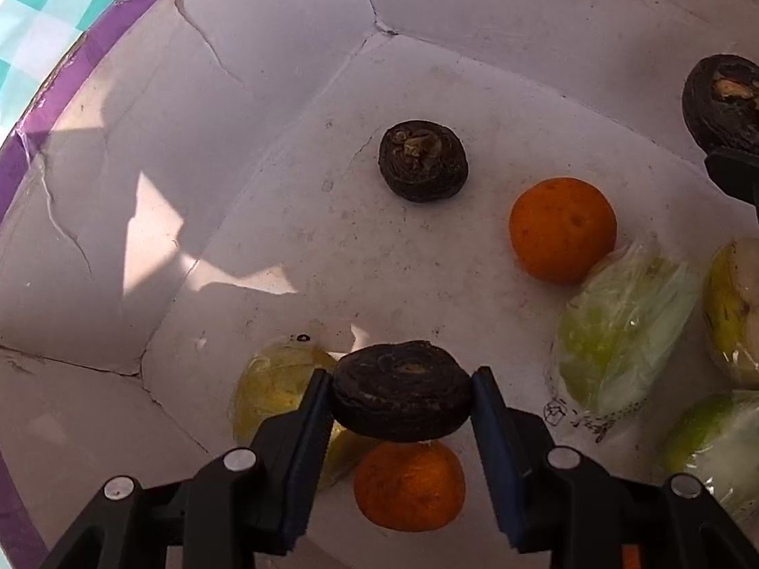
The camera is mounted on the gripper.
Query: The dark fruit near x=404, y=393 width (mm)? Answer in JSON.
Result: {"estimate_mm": 39}
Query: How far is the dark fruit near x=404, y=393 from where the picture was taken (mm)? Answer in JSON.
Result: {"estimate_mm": 108}
